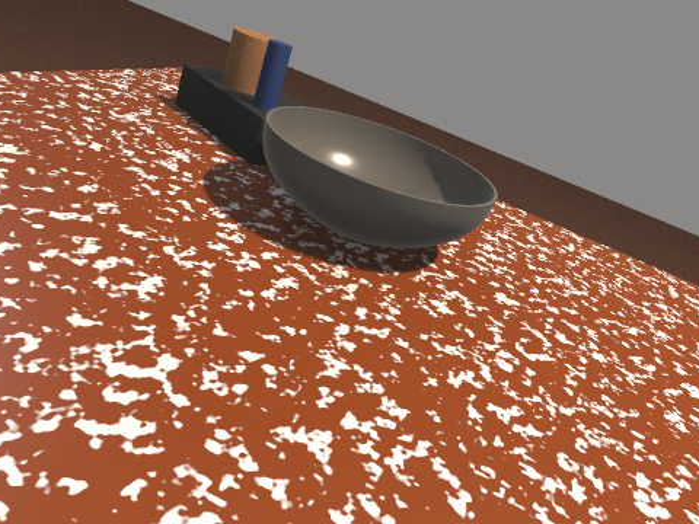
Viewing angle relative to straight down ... 66°
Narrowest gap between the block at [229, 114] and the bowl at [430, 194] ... 16 mm
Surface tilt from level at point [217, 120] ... 90°
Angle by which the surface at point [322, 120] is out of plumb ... 6°
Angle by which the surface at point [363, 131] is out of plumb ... 8°
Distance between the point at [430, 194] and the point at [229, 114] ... 149 mm
